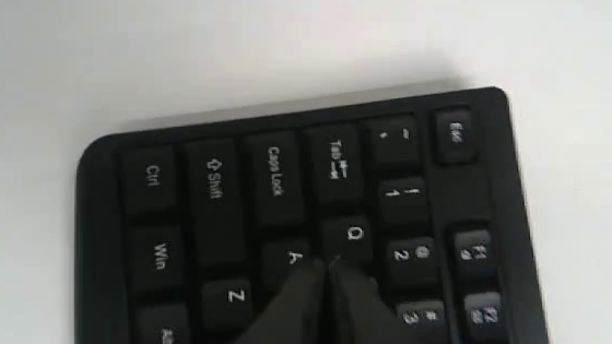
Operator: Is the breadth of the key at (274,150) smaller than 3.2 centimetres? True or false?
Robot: true
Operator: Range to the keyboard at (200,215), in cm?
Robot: Approximately 16.6 centimetres.
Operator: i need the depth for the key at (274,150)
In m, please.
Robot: The key at (274,150) sits about 0.170 metres away.
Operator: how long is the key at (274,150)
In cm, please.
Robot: Somewhere around 2.9 centimetres.
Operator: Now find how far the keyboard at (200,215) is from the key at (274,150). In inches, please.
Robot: It's about 1.2 inches.
